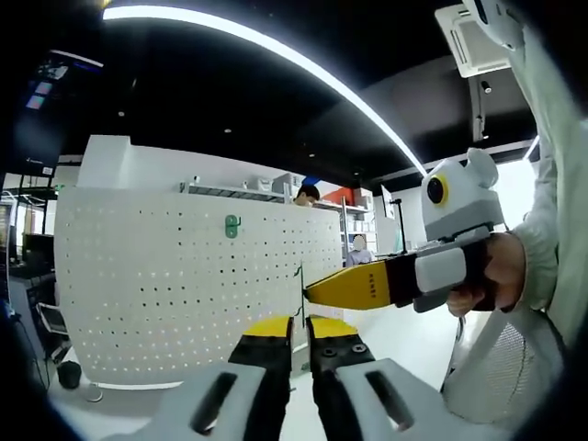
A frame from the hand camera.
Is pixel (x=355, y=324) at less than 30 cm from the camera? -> No
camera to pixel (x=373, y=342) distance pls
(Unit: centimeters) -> 41.4 cm
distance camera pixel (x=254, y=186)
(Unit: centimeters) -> 293.1 cm
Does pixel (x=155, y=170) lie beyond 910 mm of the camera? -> Yes
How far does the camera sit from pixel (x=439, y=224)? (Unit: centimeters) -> 13.4 cm
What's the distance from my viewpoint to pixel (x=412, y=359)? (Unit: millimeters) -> 288 mm
